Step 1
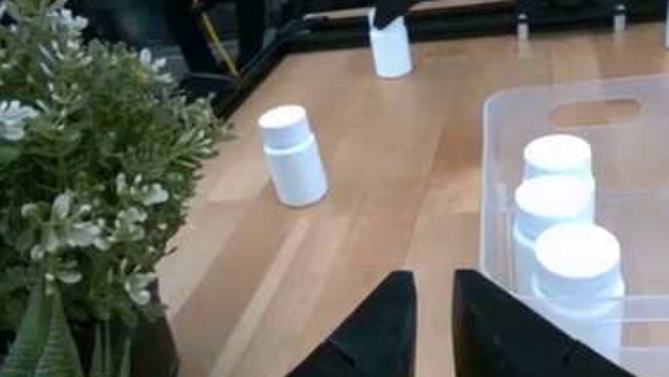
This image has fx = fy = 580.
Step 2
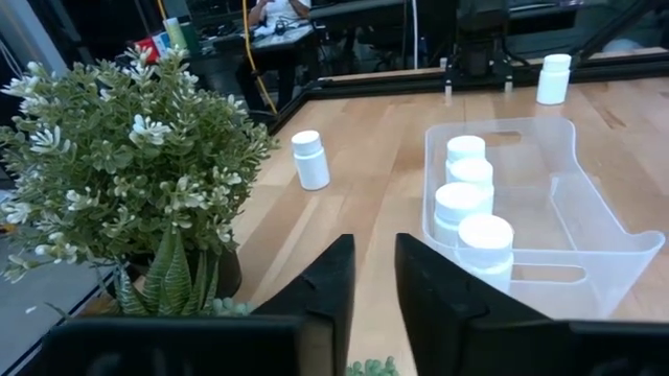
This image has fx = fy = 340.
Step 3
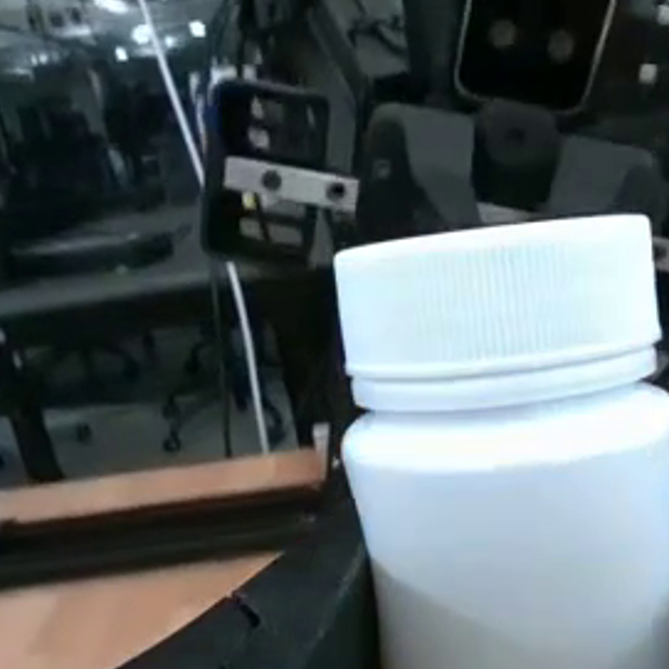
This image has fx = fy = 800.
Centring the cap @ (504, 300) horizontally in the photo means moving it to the left.
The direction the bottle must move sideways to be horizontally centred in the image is left.
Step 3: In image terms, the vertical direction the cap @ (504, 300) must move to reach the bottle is down.
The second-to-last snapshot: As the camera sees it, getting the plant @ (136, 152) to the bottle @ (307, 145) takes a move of 88 millimetres right, 34 millimetres up and 222 millimetres forward.
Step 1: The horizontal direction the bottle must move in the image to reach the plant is left.
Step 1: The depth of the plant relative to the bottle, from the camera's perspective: closer.
